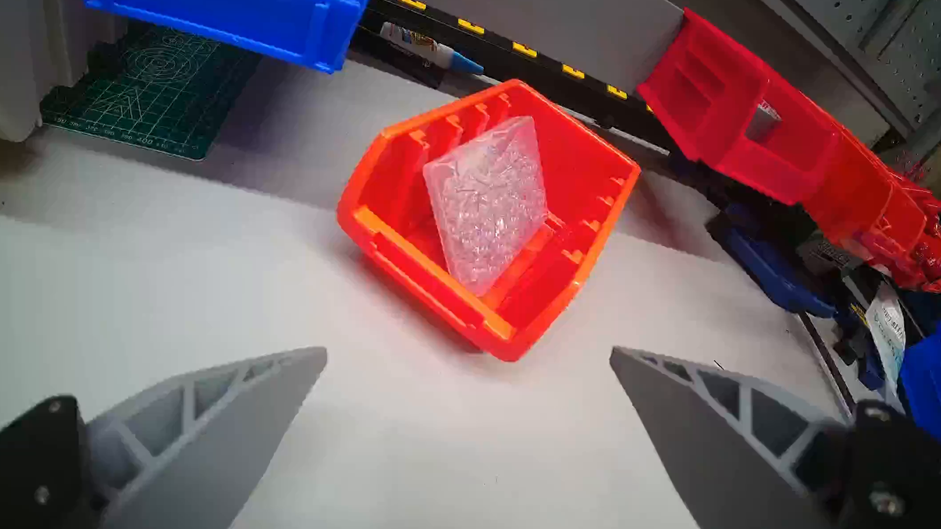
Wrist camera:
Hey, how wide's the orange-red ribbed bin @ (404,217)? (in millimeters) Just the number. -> 104
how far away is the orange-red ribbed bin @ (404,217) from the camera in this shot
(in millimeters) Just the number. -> 230
